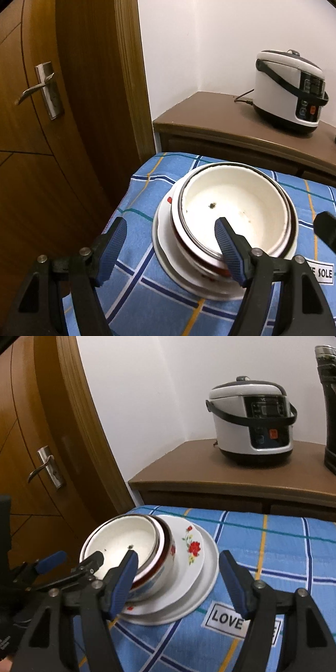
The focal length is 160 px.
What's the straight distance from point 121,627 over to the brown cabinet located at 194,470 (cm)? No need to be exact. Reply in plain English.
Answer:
Measured in 3D, the distance from point 121,627 to the brown cabinet located at 194,470 is 37 cm.
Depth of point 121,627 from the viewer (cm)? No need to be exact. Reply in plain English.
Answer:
Along the camera's viewing axis, point 121,627 is 16 cm out.
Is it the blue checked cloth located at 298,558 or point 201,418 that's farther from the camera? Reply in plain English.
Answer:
In this photo, of the blue checked cloth located at 298,558 and point 201,418, the more distant one is point 201,418.
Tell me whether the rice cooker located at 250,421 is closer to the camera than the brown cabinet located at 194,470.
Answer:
yes
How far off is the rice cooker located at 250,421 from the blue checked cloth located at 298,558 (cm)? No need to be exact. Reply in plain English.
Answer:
From the blue checked cloth located at 298,558 to the rice cooker located at 250,421 it is 26 cm.
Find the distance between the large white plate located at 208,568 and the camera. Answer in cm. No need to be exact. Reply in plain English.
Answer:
The estimated depth of the large white plate located at 208,568 from the camera is 21 cm.
